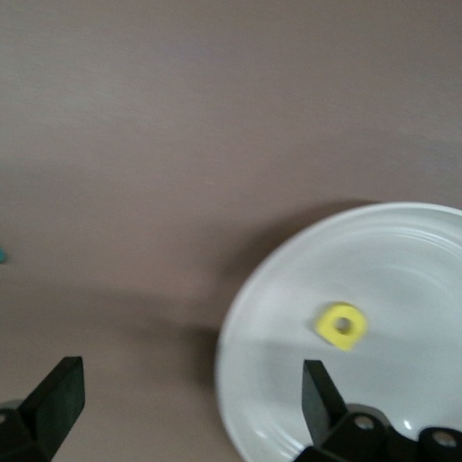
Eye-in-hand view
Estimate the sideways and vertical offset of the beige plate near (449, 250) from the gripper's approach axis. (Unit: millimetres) Right 142 mm and up 43 mm.
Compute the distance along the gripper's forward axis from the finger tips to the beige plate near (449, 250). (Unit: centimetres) ~5.2 cm.
